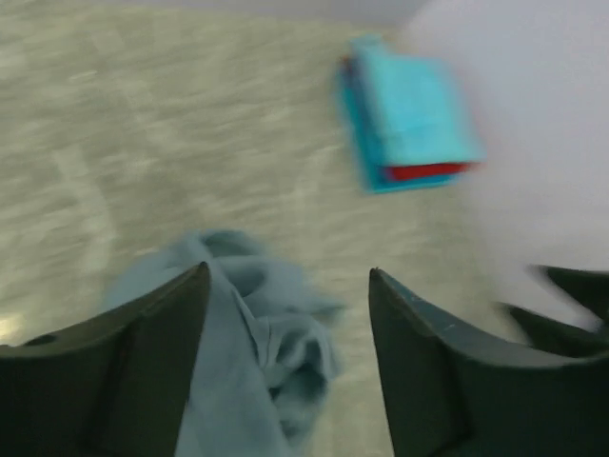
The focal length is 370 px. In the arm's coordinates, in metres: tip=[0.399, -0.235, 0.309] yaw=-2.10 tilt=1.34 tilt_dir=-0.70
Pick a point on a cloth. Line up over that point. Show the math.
Cloth: at (265, 367)
Where the gripper would land: (133, 340)
Offset right in the picture ≈ 0.124 m
Offset up in the picture ≈ -0.020 m
Picture right, in the arm's axes = (cos(yaw), sin(yaw)) = (cos(-2.10), sin(-2.10)) = (-0.505, -0.863)
Picture up, in the arm's axes = (-sin(yaw), cos(yaw)) = (0.863, -0.505)
Move = offset right · picture right + offset up · picture up = 0.124 · (-0.505, -0.863) + (-0.020) · (0.863, -0.505) = (-0.080, -0.097) m
Goal = tip + move = (0.399, -0.235) + (-0.080, -0.097) = (0.319, -0.332) m
Length of the move = √((-0.080)² + (-0.097)²) = 0.126 m
Lined up to begin with (within 0.02 m)? 0.126 ≥ 0.02, so no
